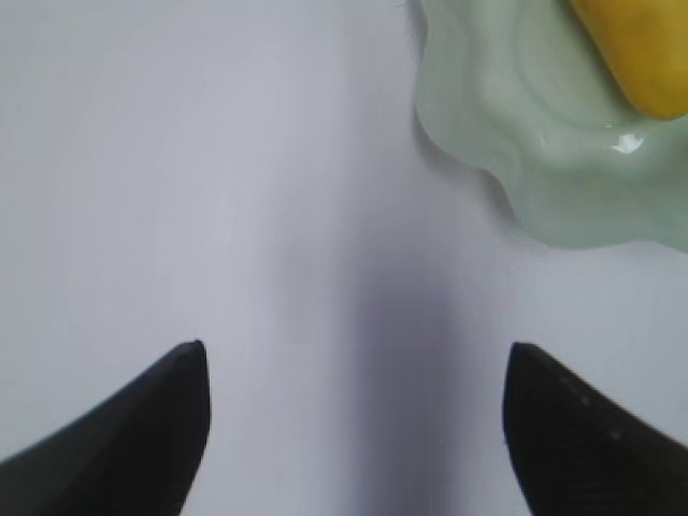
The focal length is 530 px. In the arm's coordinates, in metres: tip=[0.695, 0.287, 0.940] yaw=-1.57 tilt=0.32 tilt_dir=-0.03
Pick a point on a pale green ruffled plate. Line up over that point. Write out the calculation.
Pale green ruffled plate: pixel (519, 99)
Going straight down, the gripper lands at: (346, 284)
Gap right in the picture ~ 0.085 m
Gap up in the picture ~ 0.097 m
Picture right, in the arm's axes = (cos(yaw), sin(yaw)) = (cos(-1.57), sin(-1.57)) = (0.001, -1.000)
Picture up, in the arm's axes = (-sin(yaw), cos(yaw)) = (1.000, 0.001)
Move = gap right * picture right + gap up * picture up = 0.085 * (0.001, -1.000) + 0.097 * (1.000, 0.001) = (0.097, -0.085) m
New position = tip + move = (0.695, 0.287) + (0.097, -0.085) = (0.792, 0.202) m
Distance to move = sqrt(0.097**2 + (-0.085)**2) = 0.129 m
Lined up before the move (within 0.02 m)? 0.129 >= 0.02, so no
